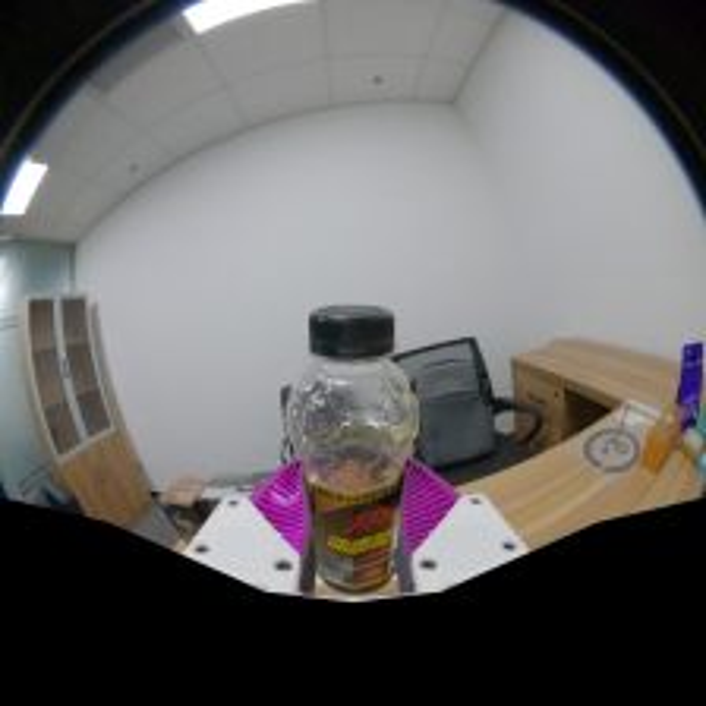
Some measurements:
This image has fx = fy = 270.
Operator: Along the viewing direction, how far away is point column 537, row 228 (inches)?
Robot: 49 in
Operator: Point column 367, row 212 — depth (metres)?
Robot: 1.48 m
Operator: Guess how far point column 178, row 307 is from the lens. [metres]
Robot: 1.53 m
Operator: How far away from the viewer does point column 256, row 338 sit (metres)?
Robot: 1.57 m
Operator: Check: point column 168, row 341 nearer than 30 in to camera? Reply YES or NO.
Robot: NO
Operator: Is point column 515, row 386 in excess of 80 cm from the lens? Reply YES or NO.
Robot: YES
